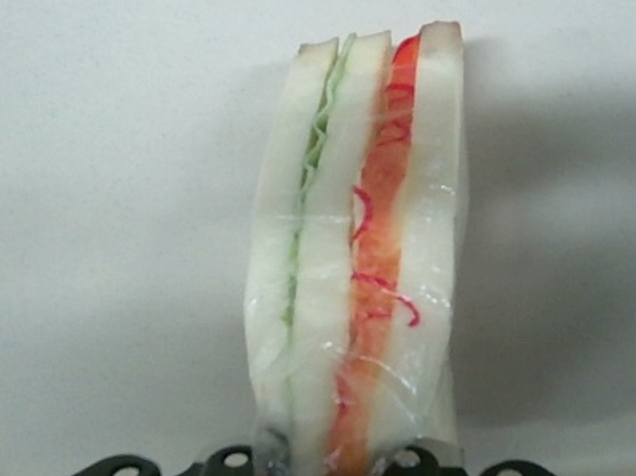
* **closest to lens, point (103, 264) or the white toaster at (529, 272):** white toaster not found
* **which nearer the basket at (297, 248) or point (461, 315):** no basket visible
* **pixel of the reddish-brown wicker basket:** reddish-brown wicker basket not found
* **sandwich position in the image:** (357, 285)
